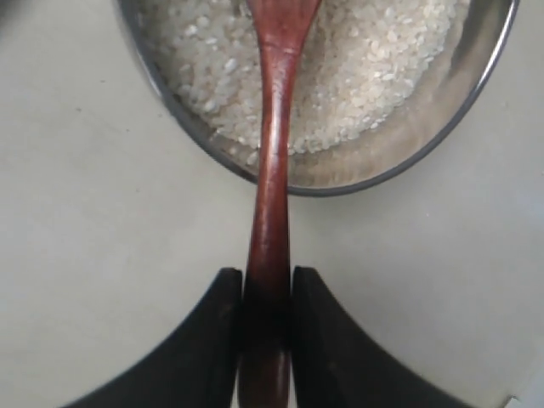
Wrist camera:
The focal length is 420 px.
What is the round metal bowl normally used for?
holding or mixing food
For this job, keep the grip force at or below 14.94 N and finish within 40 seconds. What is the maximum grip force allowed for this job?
14.94 N
If you stretched a string from the dark reddish-brown spoon at pixel [270, 178] straight to the wide steel bowl at pixel [358, 176], how long would it be?
59 millimeters.
Between the white rice at pixel [375, 69] and pixel [32, 56], how far is it?
125 millimeters.
Of the wide steel bowl at pixel [358, 176] and the dark reddish-brown spoon at pixel [270, 178], which is a longer way from the camera?
The wide steel bowl.
Estimate how far pixel [332, 134] lies from pixel [389, 385] in the physical scene.
113 millimeters.
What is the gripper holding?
a dark reddish-brown utensil
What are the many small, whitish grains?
rice
